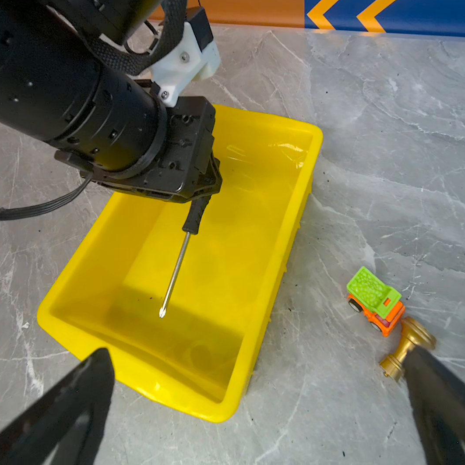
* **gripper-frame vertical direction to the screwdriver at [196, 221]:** down
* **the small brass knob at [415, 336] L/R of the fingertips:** right
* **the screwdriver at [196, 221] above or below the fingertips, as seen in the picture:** above
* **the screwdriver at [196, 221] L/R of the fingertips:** left
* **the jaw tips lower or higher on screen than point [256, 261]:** lower
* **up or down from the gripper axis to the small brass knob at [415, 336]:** down
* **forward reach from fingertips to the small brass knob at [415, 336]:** 4.0 in
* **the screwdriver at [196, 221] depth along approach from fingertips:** 7.0 in
